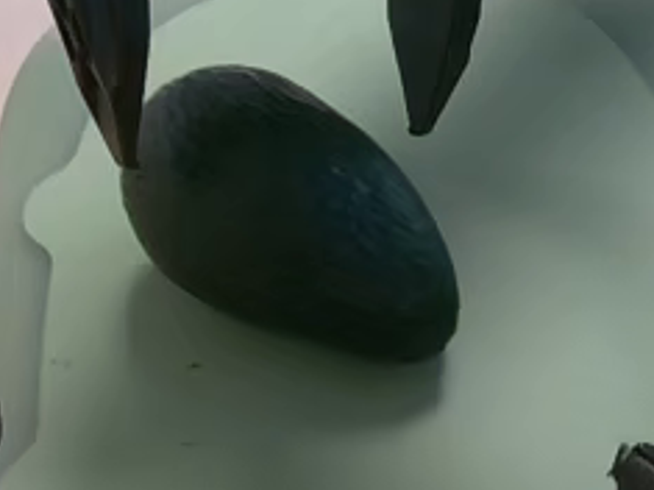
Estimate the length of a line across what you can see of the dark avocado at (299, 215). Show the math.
True size ~ 5.3 cm
Edge pixels: (264, 323), (334, 112)
Apparent size = sqrt((334 - 264)**2 + (323 - 112)**2) = 222 px
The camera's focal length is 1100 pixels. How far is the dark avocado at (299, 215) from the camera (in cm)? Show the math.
Distance = focal length * true size / apparent size = 1100 * 5.3 / 222 = 26.3 cm
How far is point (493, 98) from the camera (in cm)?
32.5
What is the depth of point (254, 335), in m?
0.28
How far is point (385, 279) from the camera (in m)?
0.26
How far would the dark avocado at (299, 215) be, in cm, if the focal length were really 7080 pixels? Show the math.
Distance = focal length * true size / apparent size = 7080 * 5.3 / 222 = 169.0 cm
